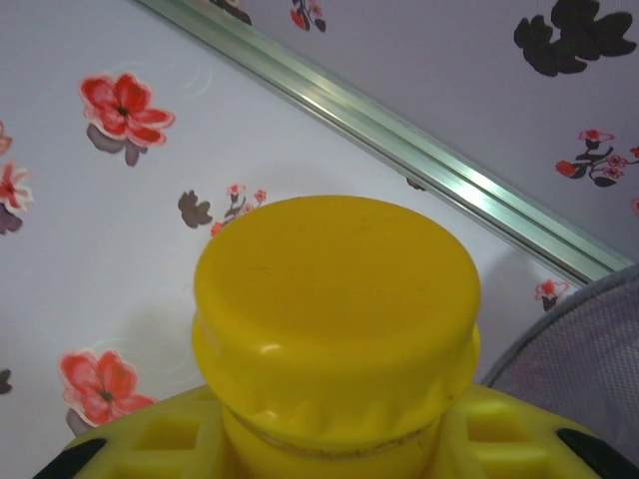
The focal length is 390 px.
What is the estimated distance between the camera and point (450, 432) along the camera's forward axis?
64 millimetres

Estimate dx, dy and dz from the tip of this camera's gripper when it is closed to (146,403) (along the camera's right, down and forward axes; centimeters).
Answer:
(-17.6, 12.5, 28.8)

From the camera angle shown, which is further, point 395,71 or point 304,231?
point 395,71

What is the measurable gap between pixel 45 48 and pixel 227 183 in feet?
0.883

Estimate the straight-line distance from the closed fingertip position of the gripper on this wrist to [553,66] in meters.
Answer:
0.221

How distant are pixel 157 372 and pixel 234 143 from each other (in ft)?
0.807

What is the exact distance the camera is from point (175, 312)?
390 millimetres

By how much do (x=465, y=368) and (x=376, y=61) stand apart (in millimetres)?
301

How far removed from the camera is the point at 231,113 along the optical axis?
41.4 cm

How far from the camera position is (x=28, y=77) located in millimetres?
433

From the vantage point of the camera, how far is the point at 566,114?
0.240 metres

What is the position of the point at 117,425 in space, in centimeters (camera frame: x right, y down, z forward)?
(-3.6, 3.3, 6.8)

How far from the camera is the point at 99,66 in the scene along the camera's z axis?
0.430 metres

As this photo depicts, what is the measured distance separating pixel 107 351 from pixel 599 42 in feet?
1.500

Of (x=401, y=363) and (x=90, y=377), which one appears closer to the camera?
(x=401, y=363)

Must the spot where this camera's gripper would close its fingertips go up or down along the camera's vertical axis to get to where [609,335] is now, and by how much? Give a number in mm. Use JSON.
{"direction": "down", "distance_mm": 24}

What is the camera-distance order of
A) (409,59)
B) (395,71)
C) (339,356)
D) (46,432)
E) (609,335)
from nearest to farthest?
(339,356) < (609,335) < (409,59) < (395,71) < (46,432)

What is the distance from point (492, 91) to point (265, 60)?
9.17 inches

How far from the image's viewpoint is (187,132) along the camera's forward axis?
0.415 metres

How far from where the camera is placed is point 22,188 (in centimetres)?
41.7

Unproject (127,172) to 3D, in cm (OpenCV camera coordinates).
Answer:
(-20.8, -7.3, 41.3)

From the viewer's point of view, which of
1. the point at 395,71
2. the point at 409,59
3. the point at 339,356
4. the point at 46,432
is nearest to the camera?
the point at 339,356

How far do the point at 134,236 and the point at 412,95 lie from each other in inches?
12.05

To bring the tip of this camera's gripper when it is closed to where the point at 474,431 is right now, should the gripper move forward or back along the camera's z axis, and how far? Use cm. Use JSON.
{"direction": "back", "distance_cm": 2.2}

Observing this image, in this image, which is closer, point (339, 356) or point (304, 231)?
point (339, 356)

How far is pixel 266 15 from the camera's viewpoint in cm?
35.3

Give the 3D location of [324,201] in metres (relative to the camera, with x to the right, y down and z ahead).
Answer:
(0.001, -0.008, 0.079)
